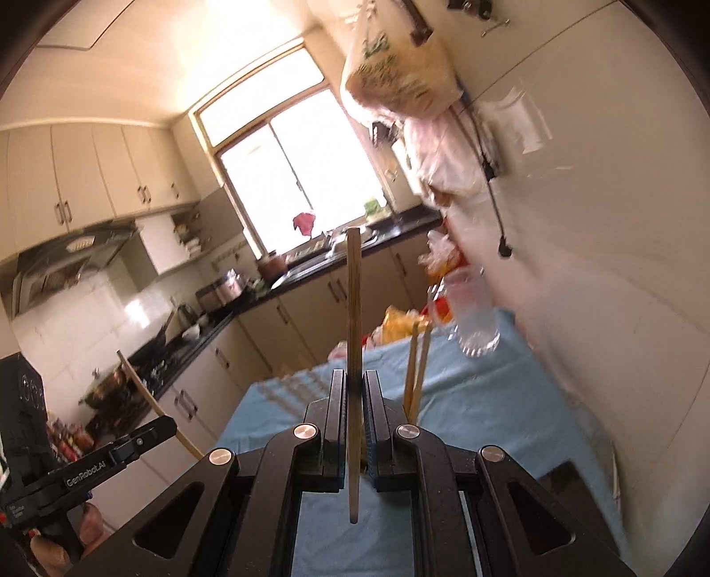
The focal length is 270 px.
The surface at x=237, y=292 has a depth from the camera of 1768 mm.
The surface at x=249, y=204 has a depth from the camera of 2063 mm.
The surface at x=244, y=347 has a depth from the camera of 1706 mm.
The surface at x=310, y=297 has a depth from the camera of 1625 mm.
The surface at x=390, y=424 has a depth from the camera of 82 mm.
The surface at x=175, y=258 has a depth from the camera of 1636 mm.
